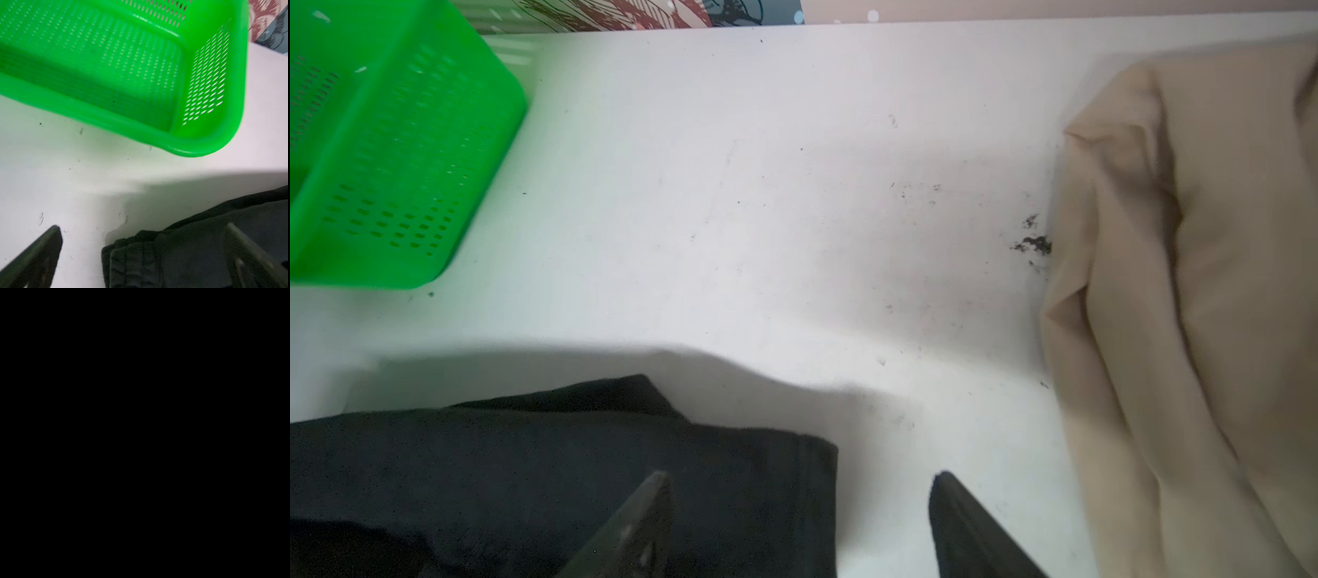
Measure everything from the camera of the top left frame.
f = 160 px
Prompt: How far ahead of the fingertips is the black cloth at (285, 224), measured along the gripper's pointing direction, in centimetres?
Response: 6.2 cm

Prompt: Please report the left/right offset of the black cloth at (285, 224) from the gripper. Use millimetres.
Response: 167 mm to the right

